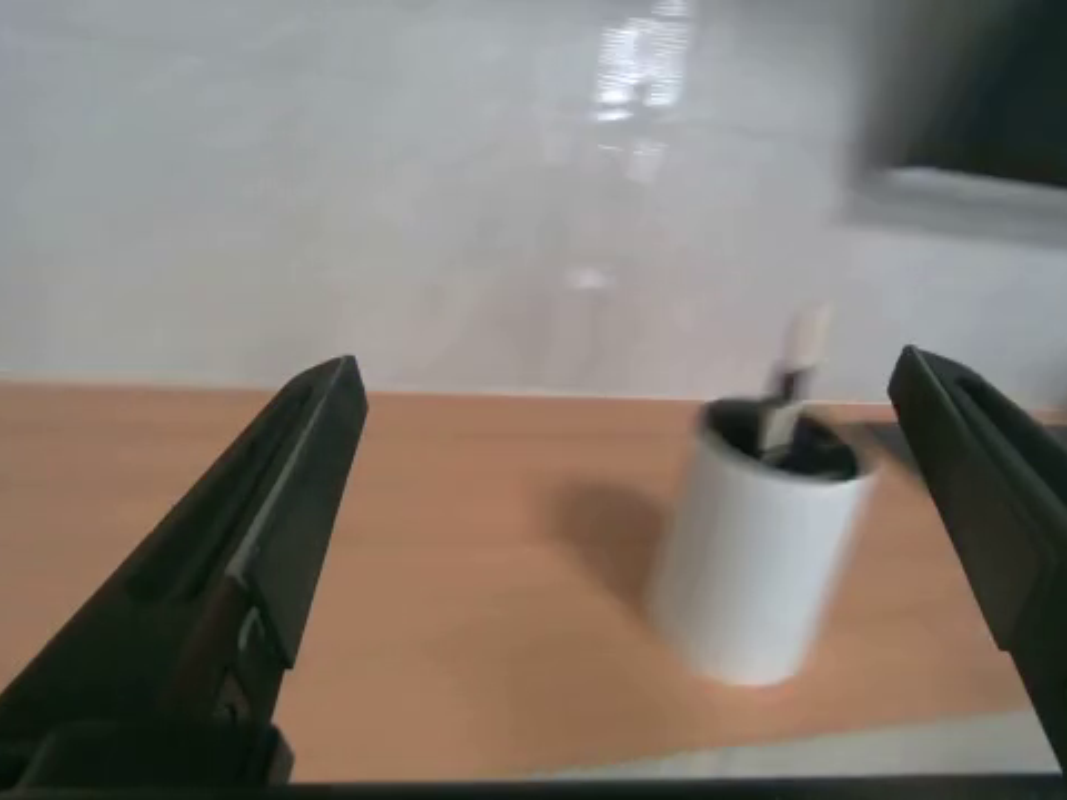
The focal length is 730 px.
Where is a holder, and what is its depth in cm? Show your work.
Pixel: (759, 556)
Opposite edges: (671, 520), (839, 570)
Apparent size = √((839 − 671)² + (570 − 520)²) = 175 px
True size ≈ 13.6 cm
Distance from the camera = focal length × true size ÷ apparent size = 730 × 13.6 ÷ 175 = 56.7 cm
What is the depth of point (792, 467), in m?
0.57
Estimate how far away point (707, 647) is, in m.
0.61
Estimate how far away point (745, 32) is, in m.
0.91
